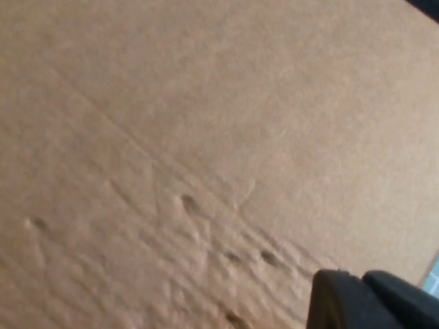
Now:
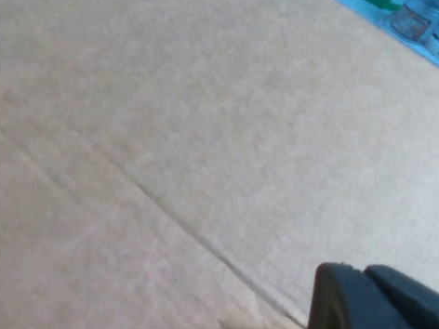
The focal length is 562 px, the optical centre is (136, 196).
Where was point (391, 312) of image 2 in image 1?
on the gripper
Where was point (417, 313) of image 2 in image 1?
on the gripper
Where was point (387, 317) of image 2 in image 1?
on the gripper
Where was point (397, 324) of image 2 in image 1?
on the gripper
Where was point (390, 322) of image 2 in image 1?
on the gripper
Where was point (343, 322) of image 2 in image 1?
on the gripper
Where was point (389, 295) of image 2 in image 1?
on the gripper
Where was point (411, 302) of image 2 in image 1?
on the gripper
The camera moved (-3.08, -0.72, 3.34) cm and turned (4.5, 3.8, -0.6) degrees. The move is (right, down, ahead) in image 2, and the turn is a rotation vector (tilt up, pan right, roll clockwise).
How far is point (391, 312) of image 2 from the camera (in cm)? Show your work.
Same point in image 1: it moves with the camera, so can't triangulate
Depth ≈ 9.7 cm
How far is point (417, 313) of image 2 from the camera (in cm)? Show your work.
Same point in image 1: it moves with the camera, so can't triangulate
Depth ≈ 9.4 cm
